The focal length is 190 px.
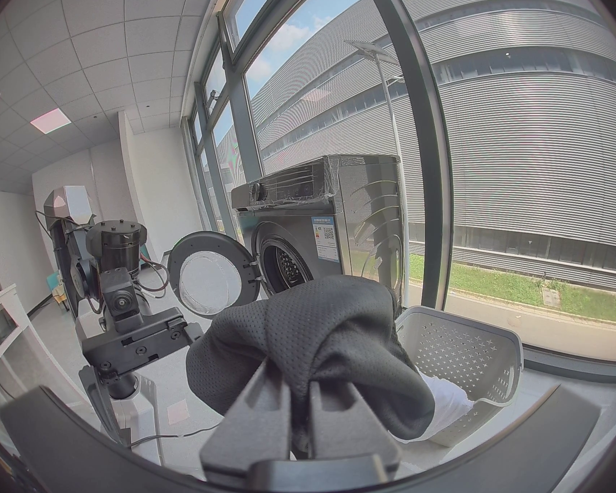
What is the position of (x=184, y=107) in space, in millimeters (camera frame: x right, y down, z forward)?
(-2467, -2782, 2771)

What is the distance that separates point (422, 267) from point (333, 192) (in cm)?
61.9

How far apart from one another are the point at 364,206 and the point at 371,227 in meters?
0.073

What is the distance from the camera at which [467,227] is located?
24.12 inches

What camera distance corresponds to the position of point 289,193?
1.587 feet

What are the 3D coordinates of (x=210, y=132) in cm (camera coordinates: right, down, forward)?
(-157.8, -184.2, 252.8)

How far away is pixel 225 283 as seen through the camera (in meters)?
0.803

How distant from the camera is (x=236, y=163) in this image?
2.136m

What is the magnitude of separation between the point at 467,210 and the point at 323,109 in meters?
0.918

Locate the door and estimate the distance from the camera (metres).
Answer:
(210,275), 0.791 metres

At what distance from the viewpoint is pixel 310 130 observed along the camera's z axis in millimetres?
1091

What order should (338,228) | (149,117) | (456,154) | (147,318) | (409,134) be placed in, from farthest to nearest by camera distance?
(149,117)
(409,134)
(456,154)
(338,228)
(147,318)

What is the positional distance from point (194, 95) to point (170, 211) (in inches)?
101.52

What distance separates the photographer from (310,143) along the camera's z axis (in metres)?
1.139

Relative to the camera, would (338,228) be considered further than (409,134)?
No

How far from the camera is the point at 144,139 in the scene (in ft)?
9.948

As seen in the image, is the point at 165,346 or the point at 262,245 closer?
the point at 165,346

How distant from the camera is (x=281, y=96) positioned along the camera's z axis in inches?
46.08
